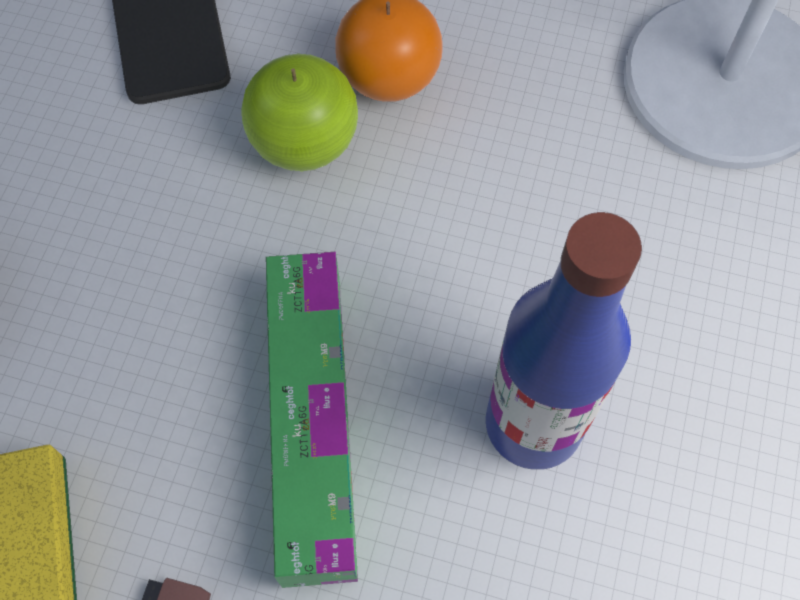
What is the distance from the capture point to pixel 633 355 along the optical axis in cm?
62.3

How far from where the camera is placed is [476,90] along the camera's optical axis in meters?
0.707

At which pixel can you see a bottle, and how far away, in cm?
(564,346), 44.5 cm

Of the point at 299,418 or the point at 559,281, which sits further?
the point at 299,418

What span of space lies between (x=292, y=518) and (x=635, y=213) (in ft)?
1.004

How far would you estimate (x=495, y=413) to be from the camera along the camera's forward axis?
55.8 cm

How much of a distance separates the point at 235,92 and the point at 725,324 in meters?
0.371

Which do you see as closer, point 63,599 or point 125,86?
point 63,599

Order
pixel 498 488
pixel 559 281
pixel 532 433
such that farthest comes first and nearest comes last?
1. pixel 498 488
2. pixel 532 433
3. pixel 559 281

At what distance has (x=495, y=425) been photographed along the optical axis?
57.0cm

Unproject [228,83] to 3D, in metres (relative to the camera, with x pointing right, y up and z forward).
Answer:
(-0.122, 0.155, 0.709)

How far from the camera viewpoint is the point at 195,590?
556 mm

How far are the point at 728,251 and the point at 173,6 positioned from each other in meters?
0.432

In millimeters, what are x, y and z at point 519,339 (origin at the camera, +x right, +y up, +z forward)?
(56, -19, 467)

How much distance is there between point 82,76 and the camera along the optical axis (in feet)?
2.342

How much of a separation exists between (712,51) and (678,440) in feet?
0.938

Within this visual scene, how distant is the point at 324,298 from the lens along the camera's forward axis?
0.596 metres

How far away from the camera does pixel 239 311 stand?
0.636 meters
